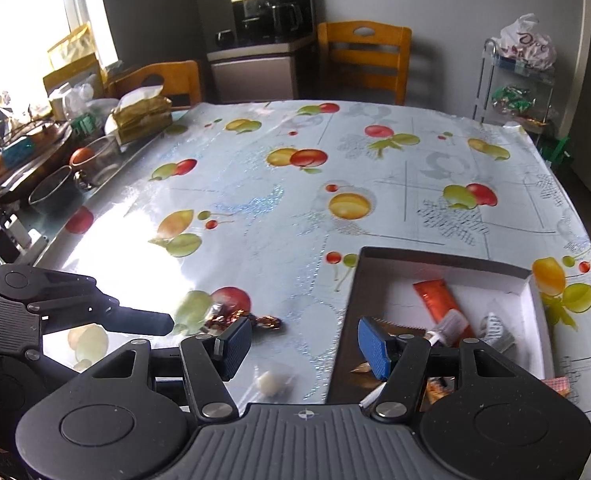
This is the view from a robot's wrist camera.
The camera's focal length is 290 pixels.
viewer distance to the white cardboard box seen at x=438, y=258 ... 268 mm
viewer distance to the spot at x=307, y=291 ... 301 mm
viewer distance to the spot at x=289, y=223 ... 373 mm
viewer distance to the slim tube seen at x=448, y=325 ... 194 mm
viewer distance to the orange foil bar seen at x=438, y=300 ... 242 mm
viewer distance to the spot at x=403, y=418 ... 50 mm
camera depth of the spot at x=416, y=166 ... 433 mm
